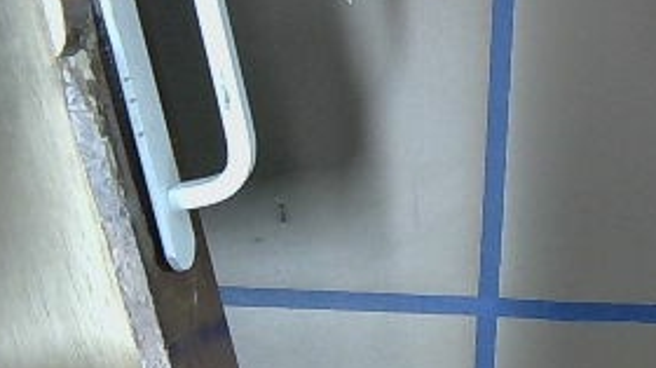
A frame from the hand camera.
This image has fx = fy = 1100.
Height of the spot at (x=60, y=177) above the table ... 0.085 m
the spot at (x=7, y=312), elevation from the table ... 0.085 m
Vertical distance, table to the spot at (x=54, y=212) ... 0.085 m
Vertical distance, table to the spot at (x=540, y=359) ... 0.000 m
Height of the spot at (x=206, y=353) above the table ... 0.131 m
